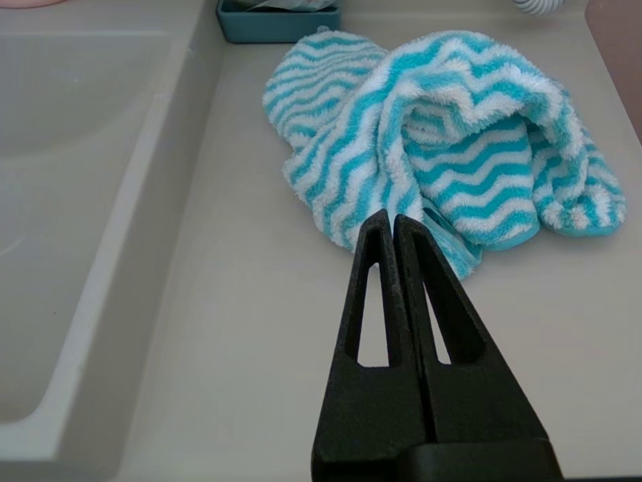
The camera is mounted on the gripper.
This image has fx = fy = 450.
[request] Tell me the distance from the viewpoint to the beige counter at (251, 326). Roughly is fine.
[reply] 29 centimetres or so.
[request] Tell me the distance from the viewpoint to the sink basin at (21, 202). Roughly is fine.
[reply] 44 centimetres or so.
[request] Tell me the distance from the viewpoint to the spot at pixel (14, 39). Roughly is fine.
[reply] 39 centimetres or so.
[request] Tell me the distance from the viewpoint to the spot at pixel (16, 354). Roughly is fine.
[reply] 34 centimetres or so.
